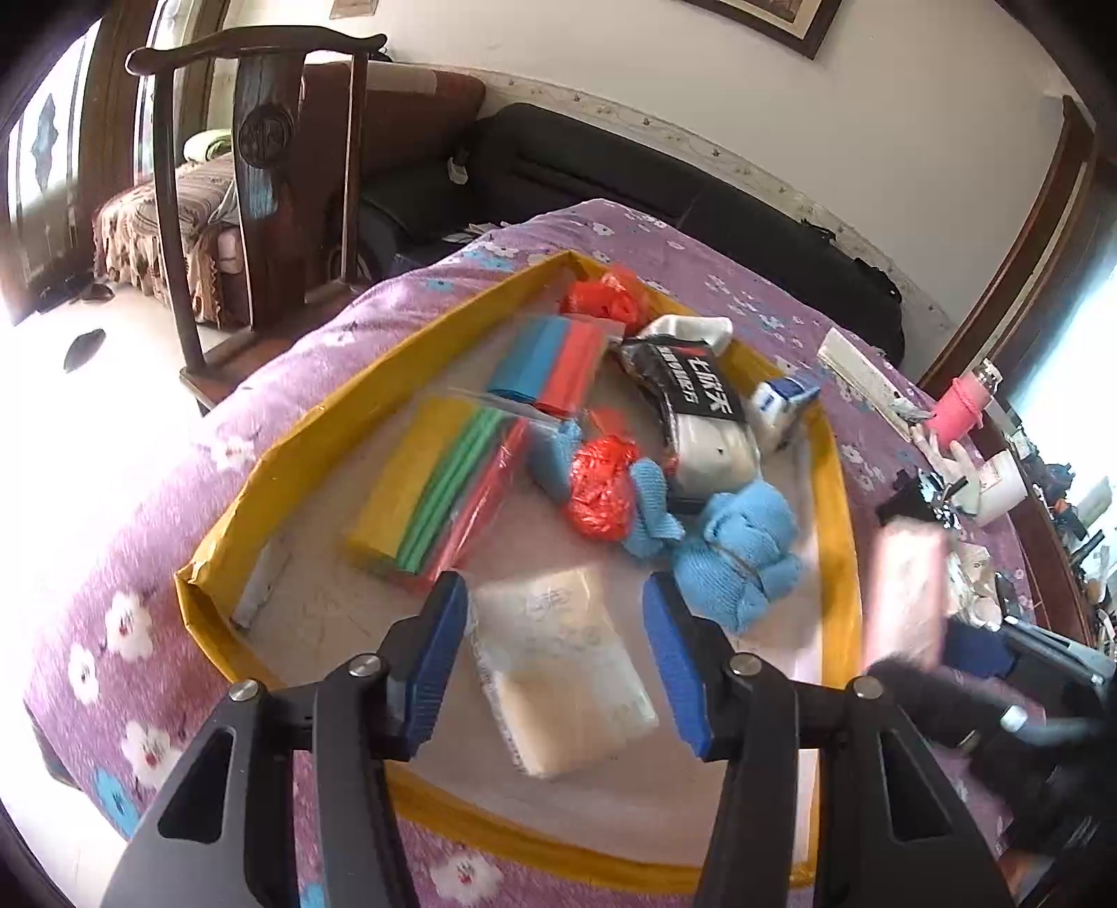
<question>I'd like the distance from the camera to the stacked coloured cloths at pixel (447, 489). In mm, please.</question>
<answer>Somewhere near 146mm.</answer>
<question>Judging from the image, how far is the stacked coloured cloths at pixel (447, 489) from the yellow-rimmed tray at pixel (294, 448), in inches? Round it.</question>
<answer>About 2in.</answer>
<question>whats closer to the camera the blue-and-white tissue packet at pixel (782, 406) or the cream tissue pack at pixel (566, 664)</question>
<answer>The cream tissue pack, it seems.</answer>
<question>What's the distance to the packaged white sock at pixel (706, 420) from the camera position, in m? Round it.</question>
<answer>I'd estimate 0.20m.</answer>
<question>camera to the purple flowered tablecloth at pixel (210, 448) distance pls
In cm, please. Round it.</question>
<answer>Somewhere near 14cm.</answer>
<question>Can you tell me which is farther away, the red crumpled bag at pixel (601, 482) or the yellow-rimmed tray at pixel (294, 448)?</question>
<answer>The red crumpled bag is deeper.</answer>
